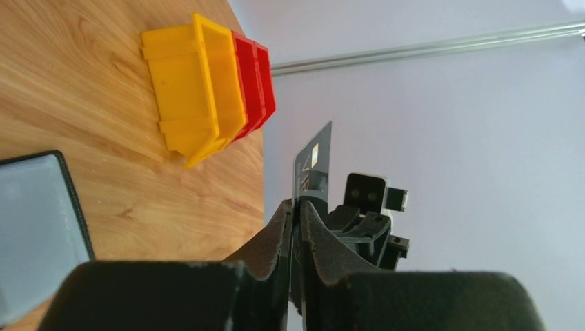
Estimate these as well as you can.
[request] What's the depth of the spot at pixel [293, 70] in this frame (cm)?
[reply] approximately 95.6cm
[request] Estimate the distance from the camera to the spot at pixel [272, 21]. (in cm)
[reply] approximately 76.9cm
[request] Does the spot at pixel [419, 263] sit beyond the 100cm mark from the camera? Return a boolean.
[reply] false
[request] Which one is deeper in the image, the spot at pixel [451, 78] or the spot at pixel [550, 316]?
[reply] the spot at pixel [451, 78]
[request] the spot at pixel [192, 187] further from lens than the spot at pixel [487, 207]
Return a boolean.
[reply] false
